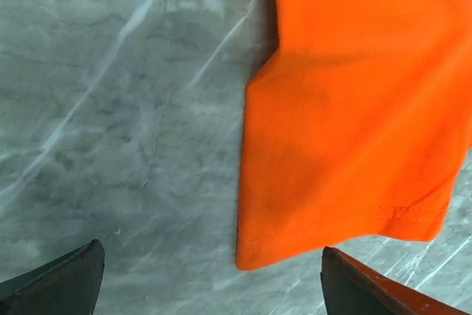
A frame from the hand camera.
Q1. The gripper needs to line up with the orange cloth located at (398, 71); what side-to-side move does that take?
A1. 0.088 m right

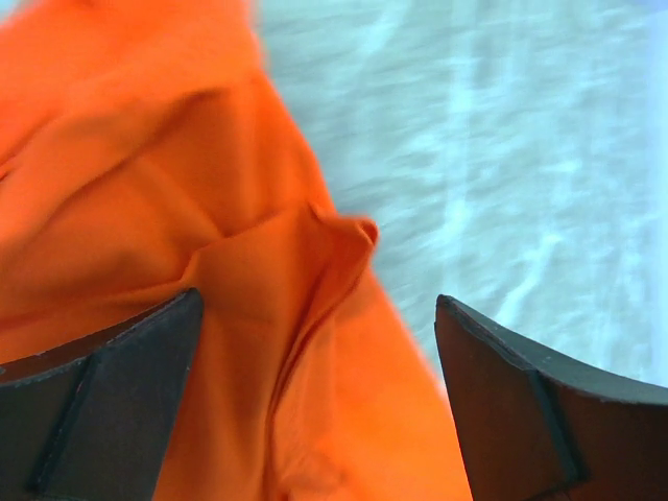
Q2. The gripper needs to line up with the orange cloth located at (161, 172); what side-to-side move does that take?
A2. 0.053 m left

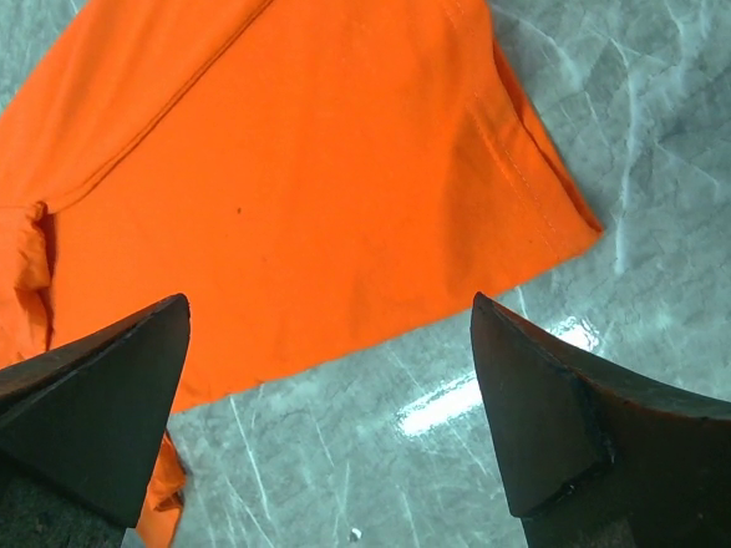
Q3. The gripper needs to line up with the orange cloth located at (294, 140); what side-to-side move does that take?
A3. 0.025 m left

